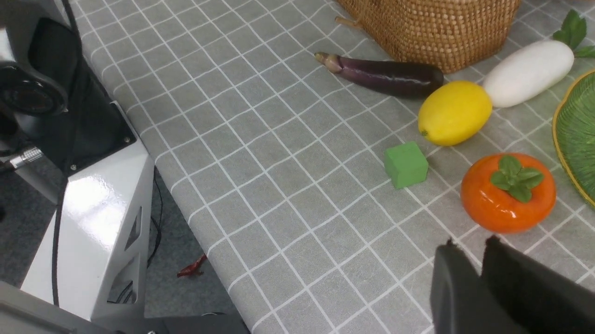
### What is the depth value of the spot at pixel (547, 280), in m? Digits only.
0.090

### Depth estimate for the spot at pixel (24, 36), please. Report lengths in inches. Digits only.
15.5

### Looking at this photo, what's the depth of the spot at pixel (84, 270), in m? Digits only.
0.510

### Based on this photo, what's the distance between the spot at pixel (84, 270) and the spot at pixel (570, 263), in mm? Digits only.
535

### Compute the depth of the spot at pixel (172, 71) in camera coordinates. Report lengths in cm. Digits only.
60.8

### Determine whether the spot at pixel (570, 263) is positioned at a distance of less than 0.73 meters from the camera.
yes

